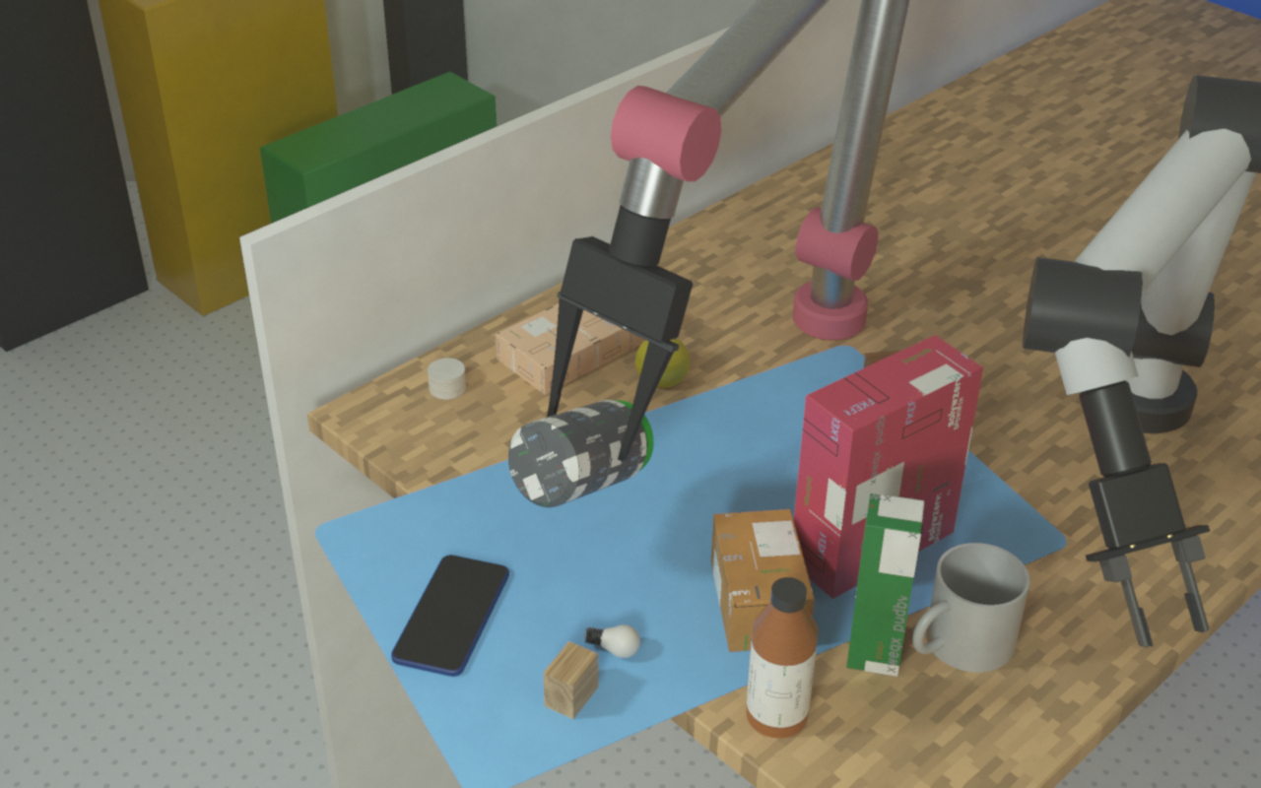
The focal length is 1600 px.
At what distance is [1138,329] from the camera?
1706 millimetres

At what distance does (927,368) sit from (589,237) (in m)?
0.341

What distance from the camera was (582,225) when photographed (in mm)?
2050

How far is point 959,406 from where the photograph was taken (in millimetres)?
1517

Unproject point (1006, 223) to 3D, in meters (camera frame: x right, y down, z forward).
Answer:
(0.497, -0.226, 2.114)

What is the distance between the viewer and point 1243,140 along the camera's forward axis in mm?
1431

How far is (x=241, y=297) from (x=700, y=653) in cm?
235.1

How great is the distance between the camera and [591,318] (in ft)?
6.127

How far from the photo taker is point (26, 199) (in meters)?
3.310

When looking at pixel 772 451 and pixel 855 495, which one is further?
pixel 772 451

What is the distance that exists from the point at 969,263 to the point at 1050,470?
0.403m

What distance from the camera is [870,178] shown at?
181.2 centimetres

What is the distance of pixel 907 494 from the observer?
1.545 metres

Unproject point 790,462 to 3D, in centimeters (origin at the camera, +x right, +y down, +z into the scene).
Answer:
(17.3, 7.4, 172.5)

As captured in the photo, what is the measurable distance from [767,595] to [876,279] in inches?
25.63

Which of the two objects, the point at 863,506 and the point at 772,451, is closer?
the point at 863,506

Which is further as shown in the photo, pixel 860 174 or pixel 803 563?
pixel 860 174
